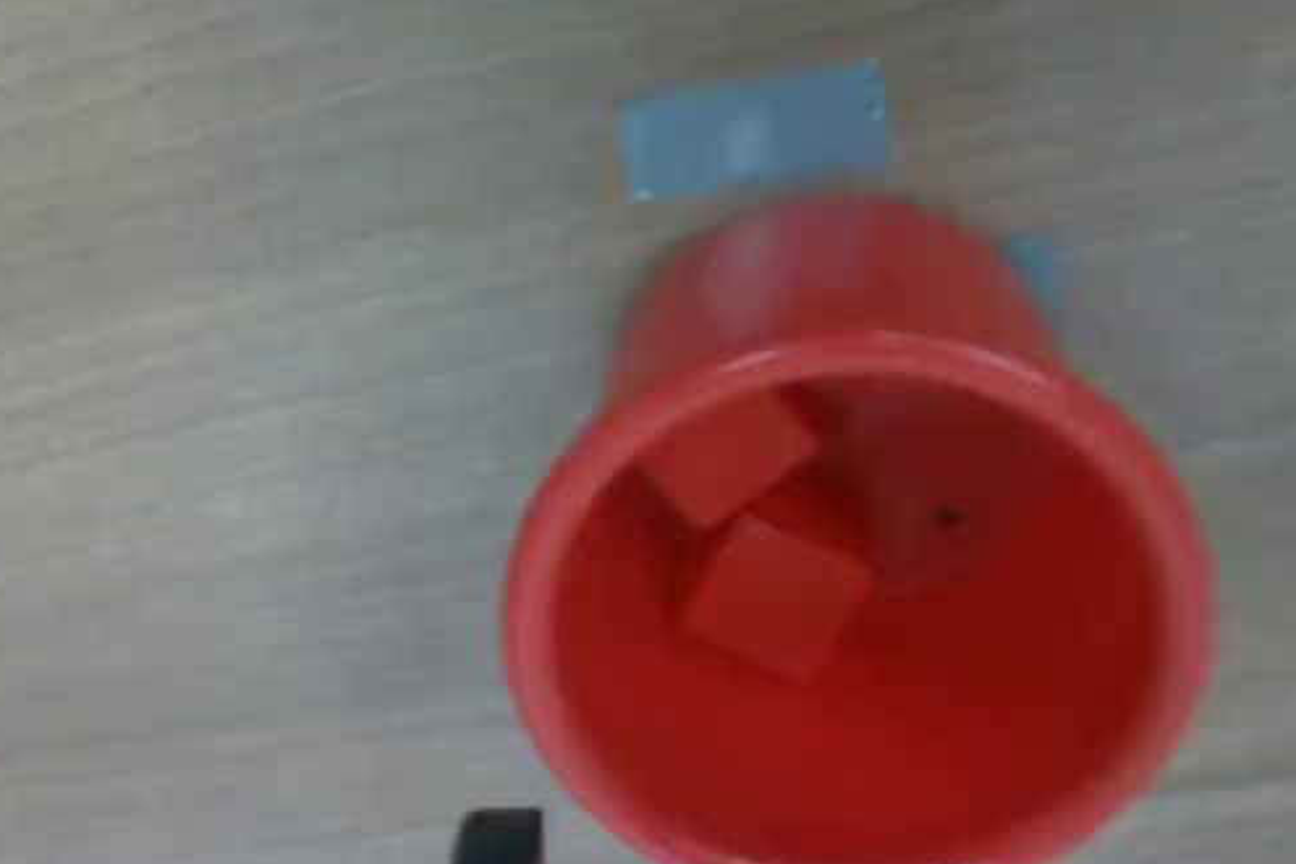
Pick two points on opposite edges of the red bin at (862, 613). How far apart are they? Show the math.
Actual size: about 9.3 cm
Edge pixels: (572, 793), (1083, 383)
Size in the image = sqrt((1083 - 572)^2 + (793 - 383)^2) = 655 px
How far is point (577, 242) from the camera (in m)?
0.273
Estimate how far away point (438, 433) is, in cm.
29.0
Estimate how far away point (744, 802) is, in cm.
24.6
